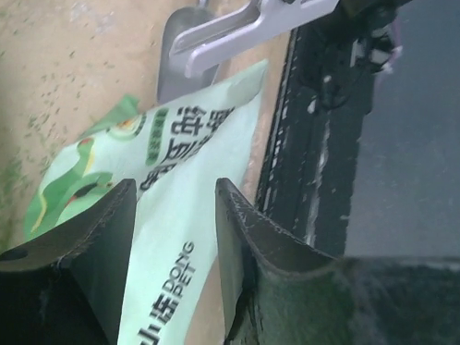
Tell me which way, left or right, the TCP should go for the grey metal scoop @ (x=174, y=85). left
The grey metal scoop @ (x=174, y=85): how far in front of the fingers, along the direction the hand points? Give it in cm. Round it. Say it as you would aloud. twenty-five centimetres
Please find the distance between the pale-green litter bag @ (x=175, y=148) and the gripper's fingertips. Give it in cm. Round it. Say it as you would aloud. fifteen centimetres
